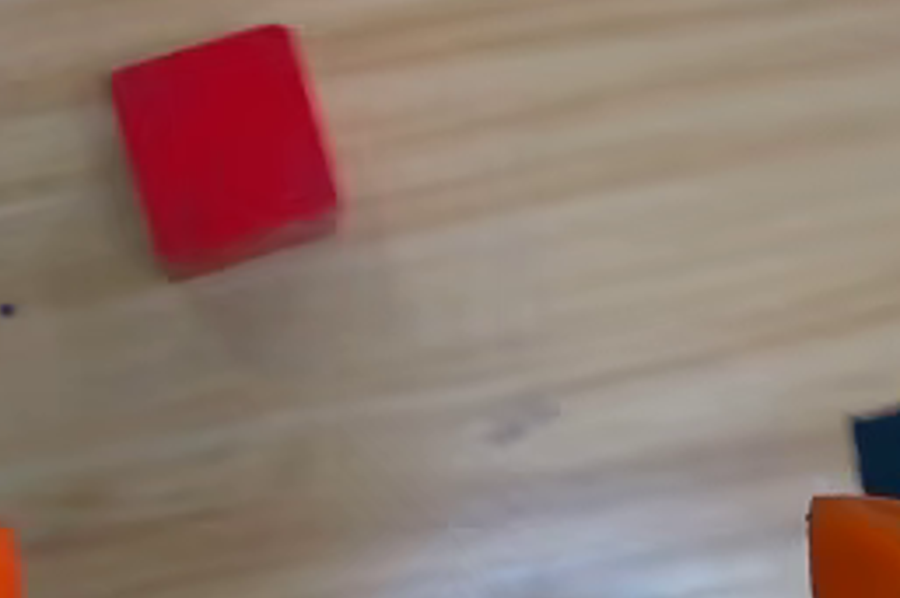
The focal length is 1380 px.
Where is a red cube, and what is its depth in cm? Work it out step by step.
Pixel: (215, 120)
Endpoints: (136, 177), (318, 125)
Size in the image = sqrt((318 - 136)**2 + (177 - 125)**2) = 189 px
True size ~ 3.8 cm
Distance from the camera = focal length * true size / size in the image = 1380 * 3.8 / 189 = 27.7 cm
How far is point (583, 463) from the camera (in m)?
0.325
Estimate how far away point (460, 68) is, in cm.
32.1
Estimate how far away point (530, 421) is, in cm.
32.4
